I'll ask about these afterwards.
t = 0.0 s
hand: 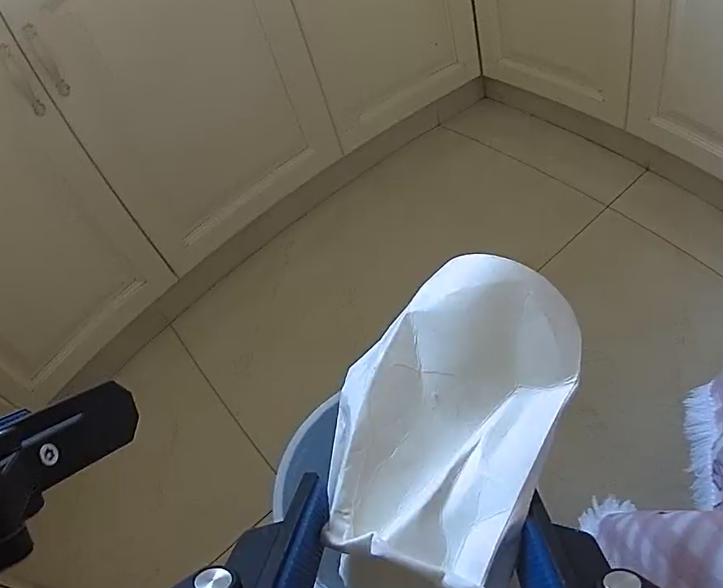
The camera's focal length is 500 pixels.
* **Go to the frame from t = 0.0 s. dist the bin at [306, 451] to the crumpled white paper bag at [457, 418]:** 39.8 cm
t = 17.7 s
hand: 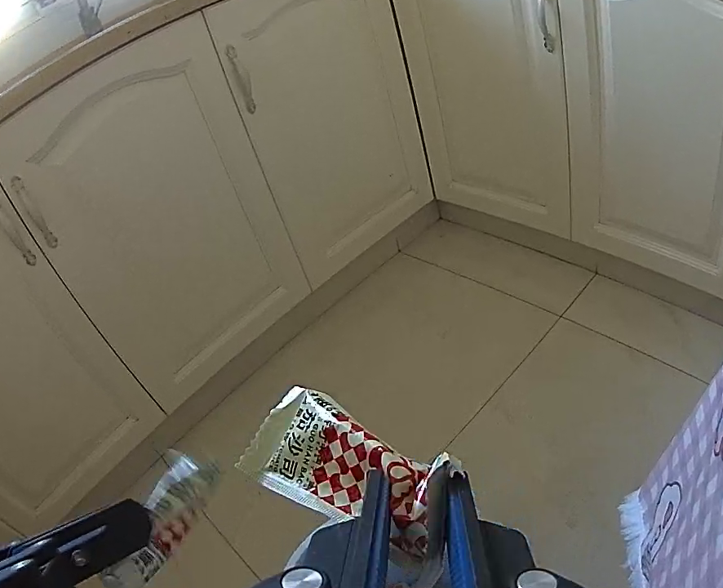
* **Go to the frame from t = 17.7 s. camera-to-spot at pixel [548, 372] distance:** 90.4 cm
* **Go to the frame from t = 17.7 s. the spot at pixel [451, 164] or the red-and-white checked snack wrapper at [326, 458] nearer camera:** the red-and-white checked snack wrapper at [326, 458]
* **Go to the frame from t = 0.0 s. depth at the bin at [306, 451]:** 48.3 cm
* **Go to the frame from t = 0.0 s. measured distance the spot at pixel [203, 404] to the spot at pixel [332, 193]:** 52.7 cm
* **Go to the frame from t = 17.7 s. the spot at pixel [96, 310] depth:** 80.8 cm
